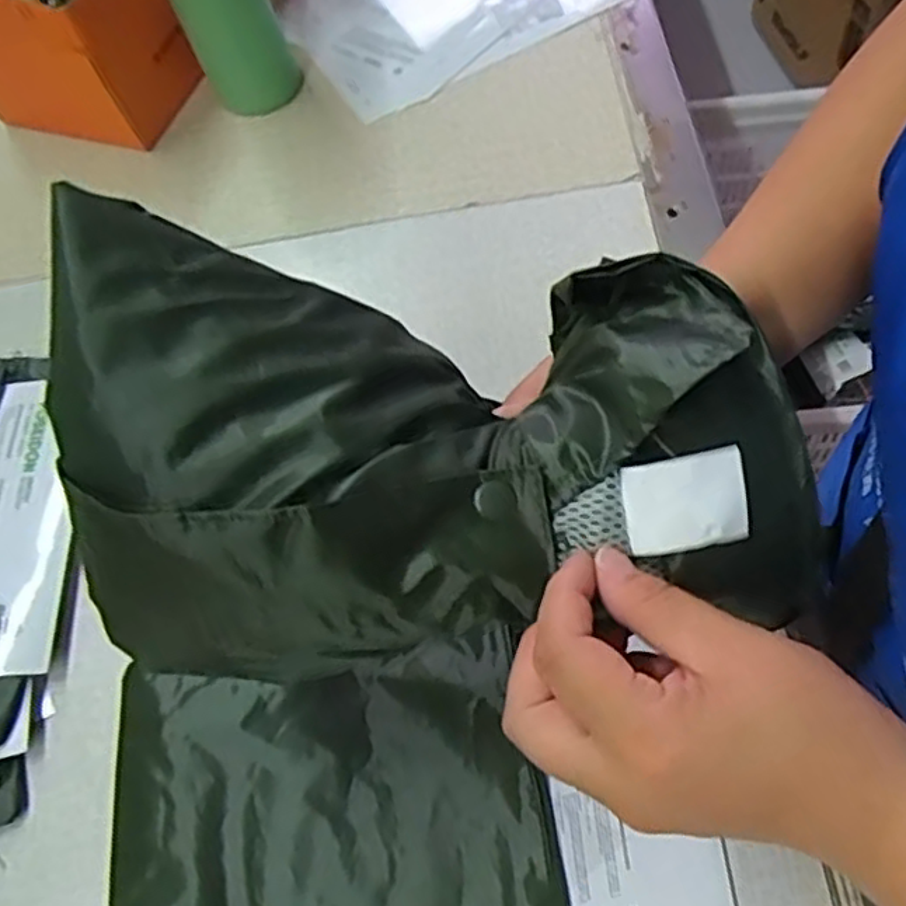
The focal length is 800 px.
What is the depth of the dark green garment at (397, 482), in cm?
27.9
